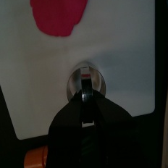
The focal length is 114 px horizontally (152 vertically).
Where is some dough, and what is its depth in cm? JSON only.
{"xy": [59, 11], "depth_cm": 18.1}
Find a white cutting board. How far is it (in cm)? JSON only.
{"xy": [122, 32], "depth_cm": 18.8}
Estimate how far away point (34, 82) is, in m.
0.21
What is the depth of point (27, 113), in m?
0.22
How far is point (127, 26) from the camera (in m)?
0.19
